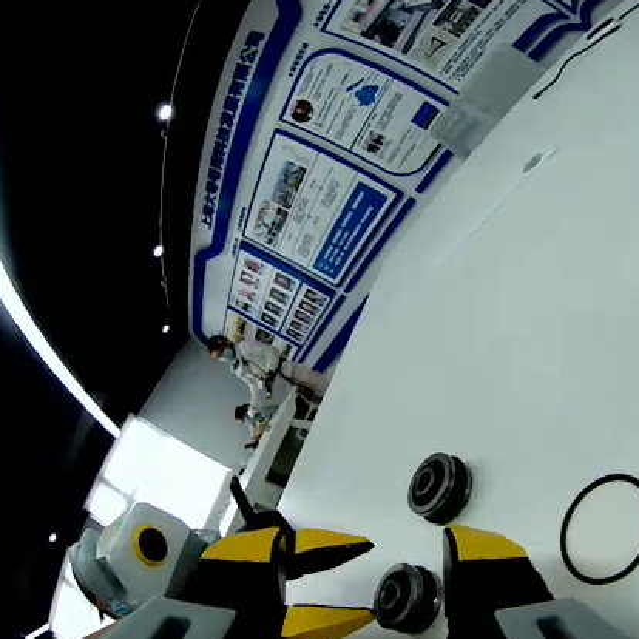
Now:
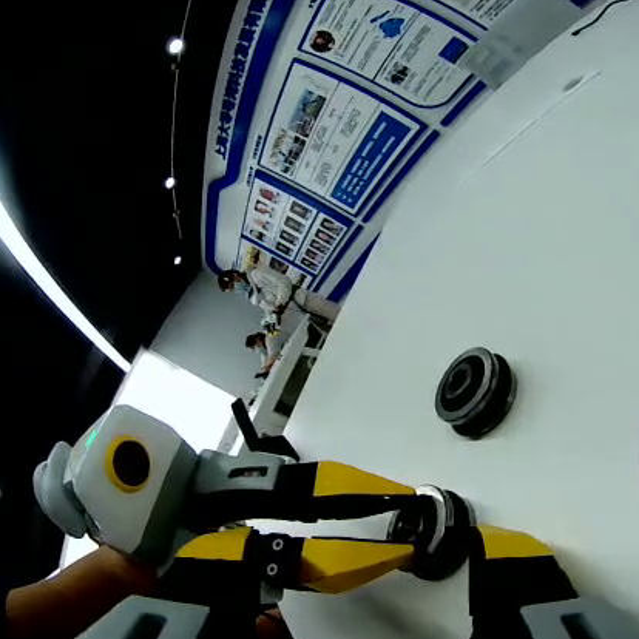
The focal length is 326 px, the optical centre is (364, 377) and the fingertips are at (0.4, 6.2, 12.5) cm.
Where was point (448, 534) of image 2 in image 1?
[419, 601]
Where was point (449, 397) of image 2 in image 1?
[418, 494]
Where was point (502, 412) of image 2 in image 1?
[460, 504]
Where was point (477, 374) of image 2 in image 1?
[438, 476]
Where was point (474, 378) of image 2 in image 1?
[436, 480]
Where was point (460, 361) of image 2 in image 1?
[426, 465]
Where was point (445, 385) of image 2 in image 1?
[414, 484]
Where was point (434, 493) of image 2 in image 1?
[407, 569]
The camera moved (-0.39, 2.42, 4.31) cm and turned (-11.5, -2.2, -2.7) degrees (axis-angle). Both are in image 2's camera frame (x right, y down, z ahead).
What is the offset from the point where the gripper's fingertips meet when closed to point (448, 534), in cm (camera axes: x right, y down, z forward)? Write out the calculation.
In image 1: (419, 601)
Lens distortion: large, but it mostly cancels out here
Corrected for the turn = (419, 601) rotated by (11.5, 2.2, 2.7) degrees = (417, 519)
Shift in x = 417 - 448 = -31 px
Pixels from centre = 417 - 364 = 53 px
Depth = (focal length × move right - pixels from centre × move ahead) / shift = (326 × (-0.39) - 53 × 4.31) / (-31) = (-127.14 - 228.43) / (-31) = -355.57 / (-31) = 11.5 cm
Right of the camera ≈ 3.3 cm
Down from the camera ≈ 6.2 cm
Offset = (right, down, depth) - fingertips = (3.3, 6.2, 11.5) - (0.4, 6.2, 12.5) = (2.9, 0.0, -1.0) cm
Between the fingers? maybe
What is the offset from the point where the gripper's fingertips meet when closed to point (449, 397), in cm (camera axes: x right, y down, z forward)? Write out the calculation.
In image 1: (418, 494)
Lens distortion: too large to triangulate
Depth by eye ≈ 15.4 cm
Right of the camera = (x - centre x) × depth / focal length = (449 - 364) × 15.4 / 326 = 4.0 cm
Down from the camera = (y - centre y) × depth / focal length = (397 - 377) × 15.4 / 326 = 0.9 cm
Offset = (right, down, depth) - fingertips = (4.0, 0.9, 15.4) - (0.4, 6.2, 12.5) = (3.6, -5.3, 2.9) cm
Between the fingers? no
